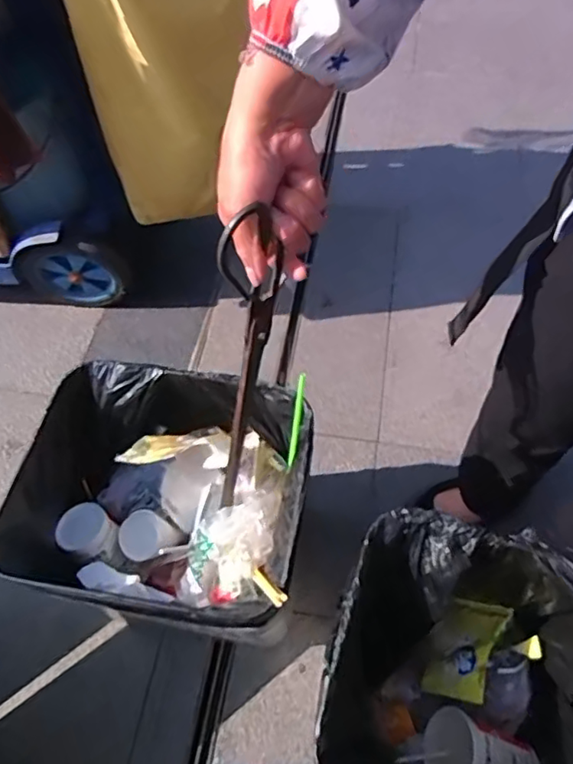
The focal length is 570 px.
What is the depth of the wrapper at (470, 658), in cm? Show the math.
Endpoints: (479, 601), (445, 697)
True size ≈ 13.4 cm
Size in the image = √((479 − 445)² + (697 − 601)²) = 102 px
Depth = focal length × true size / size in the image = 570 × 13.4 / 102 = 74.9 cm
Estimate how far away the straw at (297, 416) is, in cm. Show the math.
Endpoints: (303, 373), (289, 469)
True size ≈ 11.2 cm
Size in the image = √((303 − 289)² + (469 − 373)²) = 97 px
Depth = focal length × true size / size in the image = 570 × 11.2 / 97 = 65.8 cm
